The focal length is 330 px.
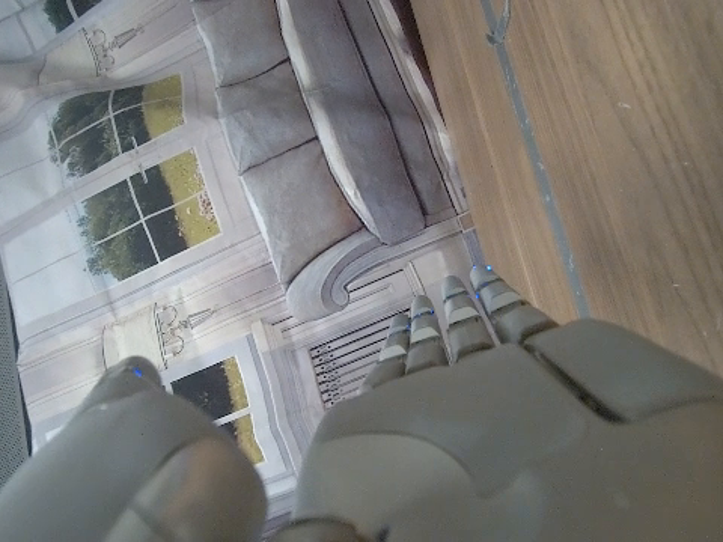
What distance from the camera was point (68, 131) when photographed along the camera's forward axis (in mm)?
646

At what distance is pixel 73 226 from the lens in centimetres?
62.0

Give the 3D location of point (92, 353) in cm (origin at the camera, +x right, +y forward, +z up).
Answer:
(-46.9, 60.0, -13.4)

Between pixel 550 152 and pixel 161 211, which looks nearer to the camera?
pixel 550 152

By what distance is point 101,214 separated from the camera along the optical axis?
61.3cm

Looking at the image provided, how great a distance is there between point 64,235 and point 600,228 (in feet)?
2.62

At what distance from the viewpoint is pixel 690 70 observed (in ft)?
0.40

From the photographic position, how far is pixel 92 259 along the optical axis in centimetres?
61.4

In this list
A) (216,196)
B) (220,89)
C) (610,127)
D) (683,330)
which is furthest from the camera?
(220,89)

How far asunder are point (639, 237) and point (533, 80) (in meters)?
0.13

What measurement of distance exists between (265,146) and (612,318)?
1.755 ft

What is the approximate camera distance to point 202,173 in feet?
1.94

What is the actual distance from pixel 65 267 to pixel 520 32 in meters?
0.76

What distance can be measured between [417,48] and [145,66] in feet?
1.74

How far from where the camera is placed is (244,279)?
1.869 ft

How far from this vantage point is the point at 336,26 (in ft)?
2.06

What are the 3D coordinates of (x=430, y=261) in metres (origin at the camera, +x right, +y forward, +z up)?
(0.109, 0.524, 0.013)

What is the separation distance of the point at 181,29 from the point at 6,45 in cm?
39.0

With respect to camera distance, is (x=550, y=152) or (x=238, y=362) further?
(x=238, y=362)

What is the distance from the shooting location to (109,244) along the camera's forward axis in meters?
0.61

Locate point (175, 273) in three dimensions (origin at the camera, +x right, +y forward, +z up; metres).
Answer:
(-0.320, 0.592, -0.005)

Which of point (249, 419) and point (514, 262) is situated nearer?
point (514, 262)

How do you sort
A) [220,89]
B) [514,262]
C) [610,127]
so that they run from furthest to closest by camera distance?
1. [220,89]
2. [514,262]
3. [610,127]
